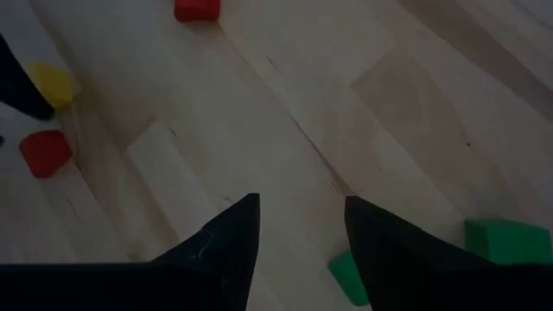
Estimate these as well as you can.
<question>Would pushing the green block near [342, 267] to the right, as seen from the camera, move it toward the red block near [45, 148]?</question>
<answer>No</answer>
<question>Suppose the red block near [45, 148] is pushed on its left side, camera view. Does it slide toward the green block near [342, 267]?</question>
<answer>Yes</answer>
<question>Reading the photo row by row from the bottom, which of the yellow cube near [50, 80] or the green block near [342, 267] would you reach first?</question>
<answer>The green block</answer>
